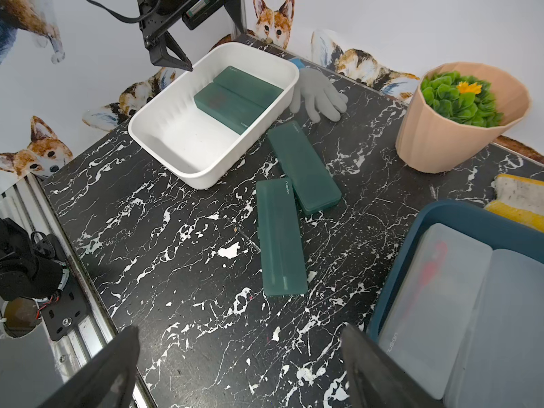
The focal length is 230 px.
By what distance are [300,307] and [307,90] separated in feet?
1.445

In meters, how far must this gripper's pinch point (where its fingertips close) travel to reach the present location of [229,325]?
0.295

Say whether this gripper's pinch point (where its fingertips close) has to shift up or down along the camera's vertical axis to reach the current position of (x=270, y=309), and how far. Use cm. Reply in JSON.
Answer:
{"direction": "down", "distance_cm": 10.5}

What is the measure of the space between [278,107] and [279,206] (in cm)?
20.2

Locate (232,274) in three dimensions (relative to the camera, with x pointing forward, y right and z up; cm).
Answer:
(38.9, -7.1, -11.5)

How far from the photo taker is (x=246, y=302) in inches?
14.54

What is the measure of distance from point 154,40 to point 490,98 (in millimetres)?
481

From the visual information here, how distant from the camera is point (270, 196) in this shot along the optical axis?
42.6 centimetres

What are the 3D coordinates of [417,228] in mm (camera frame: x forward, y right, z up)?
(341, 193, -32)

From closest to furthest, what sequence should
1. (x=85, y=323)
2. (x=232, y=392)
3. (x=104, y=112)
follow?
(x=232, y=392) → (x=85, y=323) → (x=104, y=112)

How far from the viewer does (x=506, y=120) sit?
1.262 ft

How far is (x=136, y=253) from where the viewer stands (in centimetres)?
40.7

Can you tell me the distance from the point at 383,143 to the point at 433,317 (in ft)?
1.033

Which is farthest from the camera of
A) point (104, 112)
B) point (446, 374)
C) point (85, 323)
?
point (104, 112)

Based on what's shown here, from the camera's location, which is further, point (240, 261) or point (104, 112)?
point (104, 112)

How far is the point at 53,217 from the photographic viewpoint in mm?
445

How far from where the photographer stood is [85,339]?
34.1 centimetres

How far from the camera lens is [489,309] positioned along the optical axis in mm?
318

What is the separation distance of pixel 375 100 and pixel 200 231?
48.0 cm

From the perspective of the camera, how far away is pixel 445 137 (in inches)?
15.08

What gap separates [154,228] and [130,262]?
7.3 cm

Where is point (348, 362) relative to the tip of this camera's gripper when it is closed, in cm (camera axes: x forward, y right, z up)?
(0.2, 4.3, -0.7)

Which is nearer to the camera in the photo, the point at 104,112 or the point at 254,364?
the point at 254,364

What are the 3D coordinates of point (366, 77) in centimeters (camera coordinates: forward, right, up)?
(60.9, 22.8, 29.2)

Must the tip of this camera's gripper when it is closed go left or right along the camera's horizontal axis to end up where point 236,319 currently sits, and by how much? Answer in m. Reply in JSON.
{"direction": "left", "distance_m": 0.046}

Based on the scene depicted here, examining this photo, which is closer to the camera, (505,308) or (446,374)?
(446,374)

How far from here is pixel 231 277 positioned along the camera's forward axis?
38.6 cm
